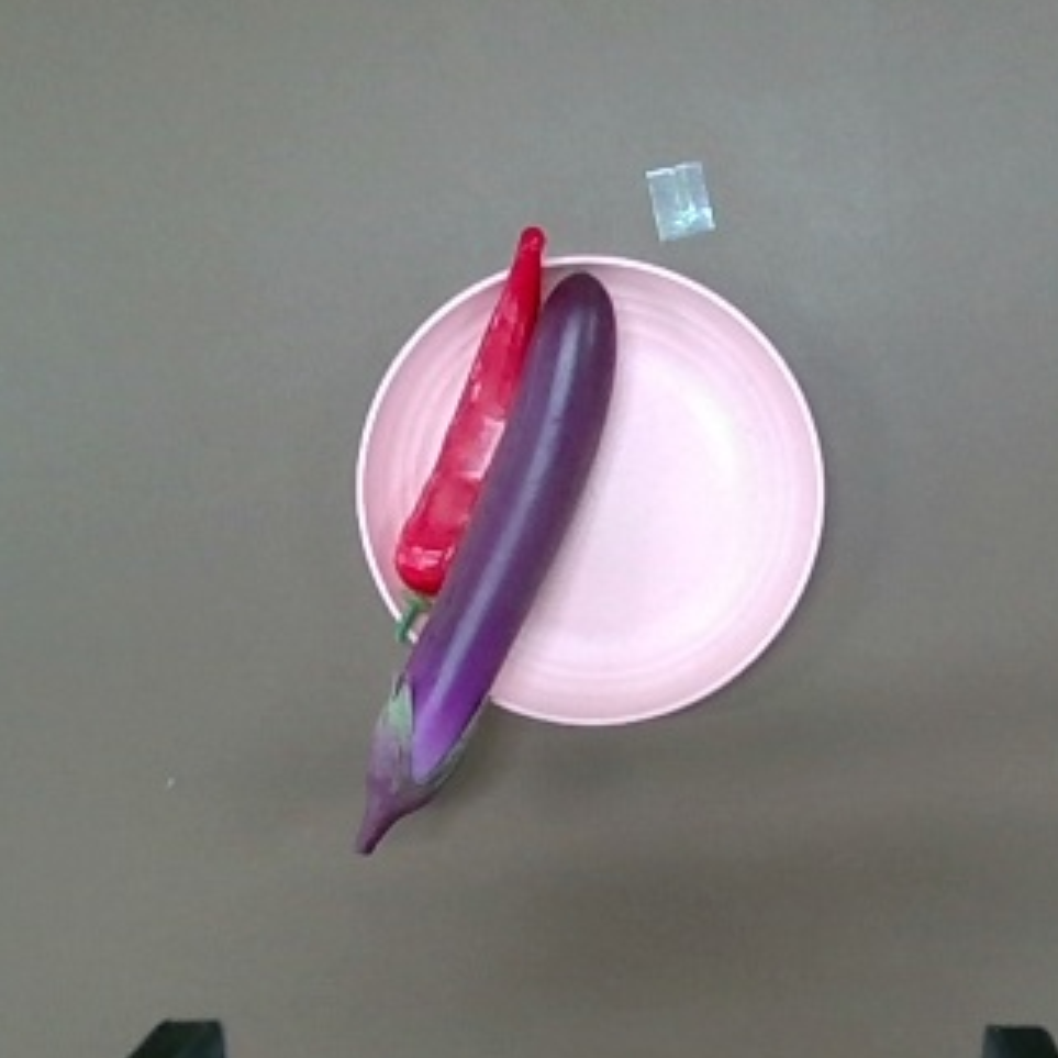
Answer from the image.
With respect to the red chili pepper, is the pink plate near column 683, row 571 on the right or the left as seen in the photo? right
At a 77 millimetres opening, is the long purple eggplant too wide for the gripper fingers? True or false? false
